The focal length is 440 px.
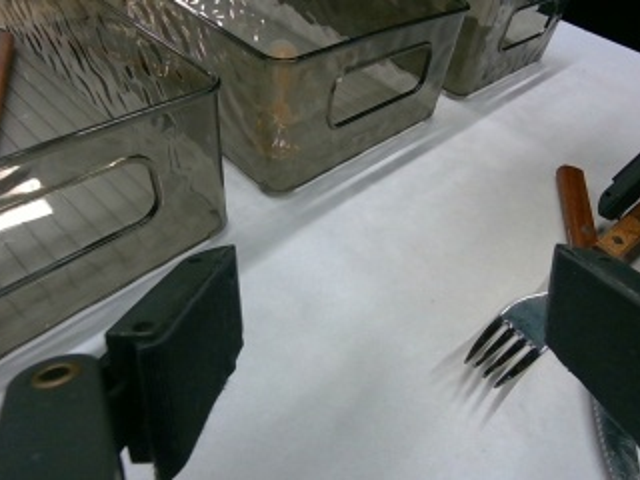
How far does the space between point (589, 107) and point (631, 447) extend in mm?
293

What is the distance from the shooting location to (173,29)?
22.4 centimetres

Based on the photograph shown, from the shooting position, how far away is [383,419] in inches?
6.30

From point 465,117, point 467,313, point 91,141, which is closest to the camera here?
point 91,141

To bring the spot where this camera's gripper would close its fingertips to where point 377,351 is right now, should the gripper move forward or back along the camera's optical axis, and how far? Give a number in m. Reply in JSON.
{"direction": "forward", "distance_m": 0.067}

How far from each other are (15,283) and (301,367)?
0.333 feet

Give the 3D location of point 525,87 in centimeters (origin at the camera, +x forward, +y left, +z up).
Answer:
(35.9, -17.7, 13.2)

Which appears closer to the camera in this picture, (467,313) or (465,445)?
(465,445)

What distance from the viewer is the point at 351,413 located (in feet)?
0.53

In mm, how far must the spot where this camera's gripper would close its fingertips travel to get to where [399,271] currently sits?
99

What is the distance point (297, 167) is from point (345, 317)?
0.08 m

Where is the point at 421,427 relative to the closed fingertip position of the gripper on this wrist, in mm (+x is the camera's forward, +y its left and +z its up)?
(47, -18, -62)

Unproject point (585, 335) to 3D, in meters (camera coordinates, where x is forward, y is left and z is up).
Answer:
(0.082, -0.053, -0.019)

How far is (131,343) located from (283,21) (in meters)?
0.38

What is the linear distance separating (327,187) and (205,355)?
174 mm

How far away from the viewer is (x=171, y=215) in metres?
0.18

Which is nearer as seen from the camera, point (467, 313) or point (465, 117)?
point (467, 313)

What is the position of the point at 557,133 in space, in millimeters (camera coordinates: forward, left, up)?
(312, -179, 81)

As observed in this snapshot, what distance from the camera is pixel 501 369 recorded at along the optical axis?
0.580 ft

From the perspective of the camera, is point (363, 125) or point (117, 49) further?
point (363, 125)

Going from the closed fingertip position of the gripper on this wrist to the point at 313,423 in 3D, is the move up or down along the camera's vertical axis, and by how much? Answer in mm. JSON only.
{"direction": "down", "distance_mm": 59}

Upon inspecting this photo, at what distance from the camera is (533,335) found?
0.19 m

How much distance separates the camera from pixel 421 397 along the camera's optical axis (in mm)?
166

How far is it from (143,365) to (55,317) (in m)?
0.13

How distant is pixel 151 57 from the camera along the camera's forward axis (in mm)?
193

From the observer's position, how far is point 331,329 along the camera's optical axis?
184 mm

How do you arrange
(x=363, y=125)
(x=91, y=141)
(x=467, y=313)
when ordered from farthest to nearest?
(x=363, y=125)
(x=467, y=313)
(x=91, y=141)
